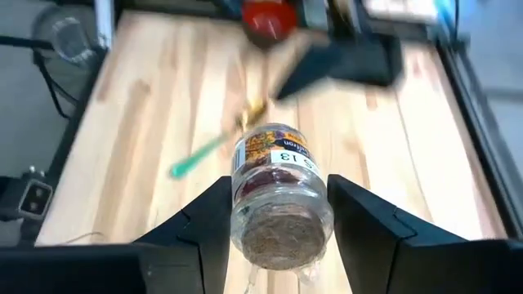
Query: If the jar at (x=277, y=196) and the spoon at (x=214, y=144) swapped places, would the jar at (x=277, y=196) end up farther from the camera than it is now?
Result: yes
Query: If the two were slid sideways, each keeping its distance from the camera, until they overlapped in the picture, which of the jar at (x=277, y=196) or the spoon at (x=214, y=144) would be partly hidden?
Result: the spoon
